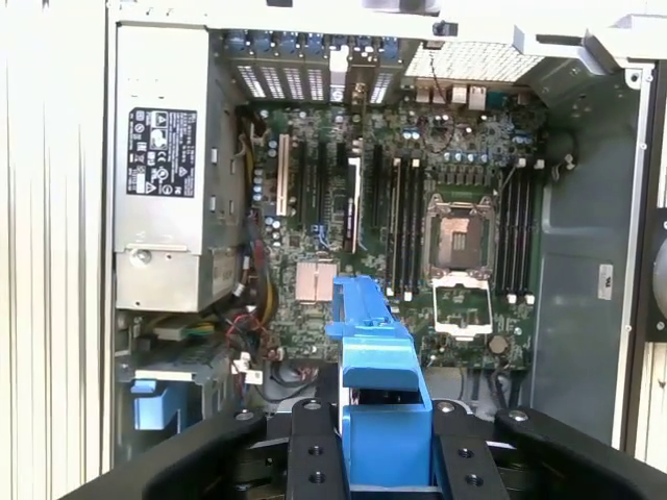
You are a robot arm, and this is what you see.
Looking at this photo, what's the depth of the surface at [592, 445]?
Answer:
96 millimetres
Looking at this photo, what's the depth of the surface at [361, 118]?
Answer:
448 millimetres
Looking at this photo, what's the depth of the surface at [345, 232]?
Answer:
393 millimetres
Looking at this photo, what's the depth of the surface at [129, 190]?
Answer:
306 millimetres
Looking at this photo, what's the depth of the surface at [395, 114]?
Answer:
453 millimetres
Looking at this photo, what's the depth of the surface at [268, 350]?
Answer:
465 millimetres
